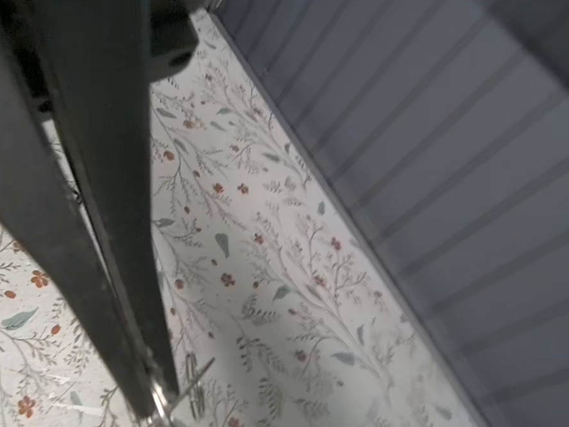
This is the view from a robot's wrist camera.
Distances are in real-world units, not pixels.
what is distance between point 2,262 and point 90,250 34.4 cm
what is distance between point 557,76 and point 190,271 42.5 cm
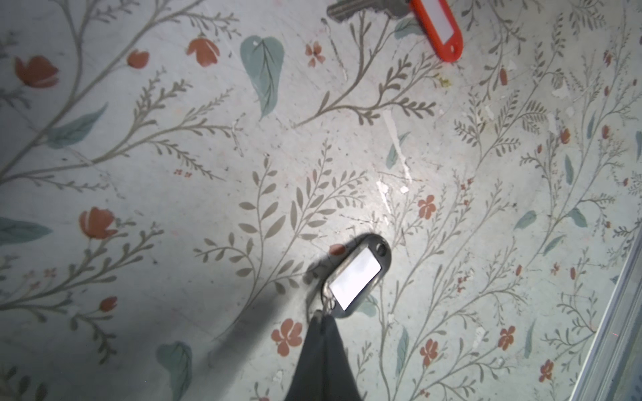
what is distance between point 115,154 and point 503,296 24.2 cm
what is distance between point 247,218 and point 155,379 7.5 cm
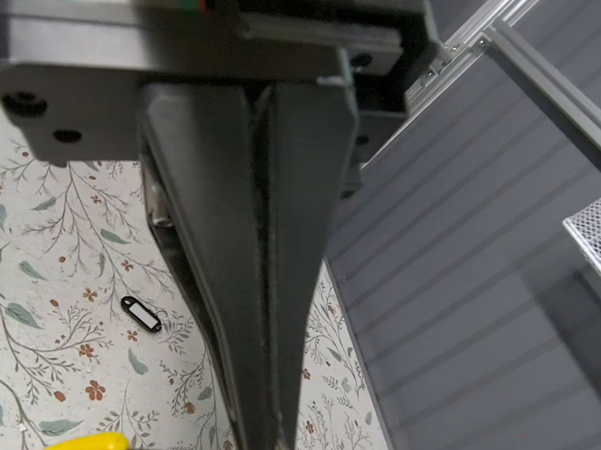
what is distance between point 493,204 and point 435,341 22.3 cm
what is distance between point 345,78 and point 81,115 5.9 cm
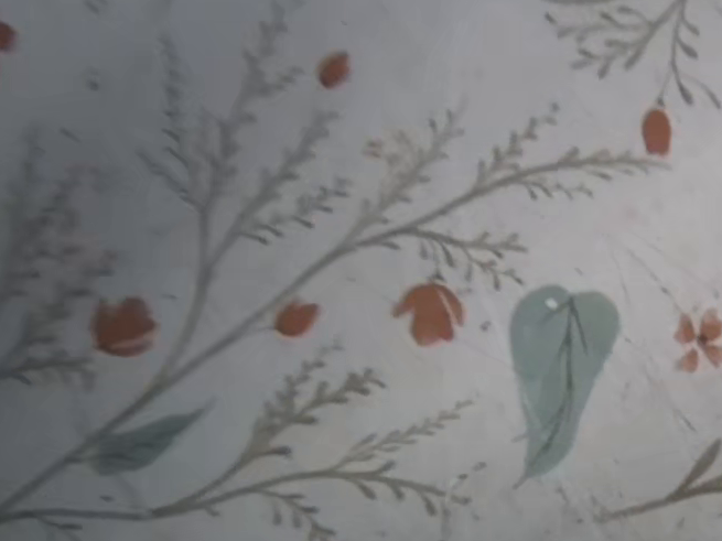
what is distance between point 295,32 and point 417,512 8.8 cm
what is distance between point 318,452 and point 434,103 6.4 cm
